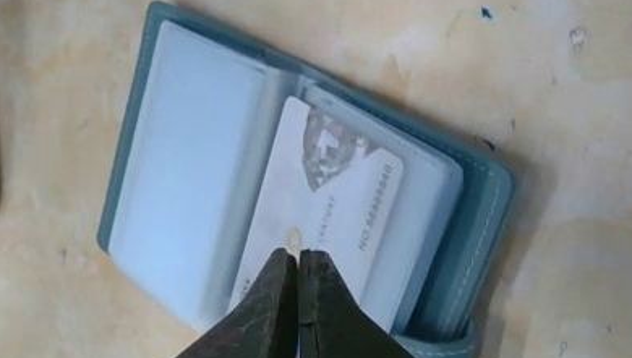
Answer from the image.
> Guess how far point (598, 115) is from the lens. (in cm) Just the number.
17
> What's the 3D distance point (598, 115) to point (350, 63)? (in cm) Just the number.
8
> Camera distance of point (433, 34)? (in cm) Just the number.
19
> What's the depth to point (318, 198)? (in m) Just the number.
0.21
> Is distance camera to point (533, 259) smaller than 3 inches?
no
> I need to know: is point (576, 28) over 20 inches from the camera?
no
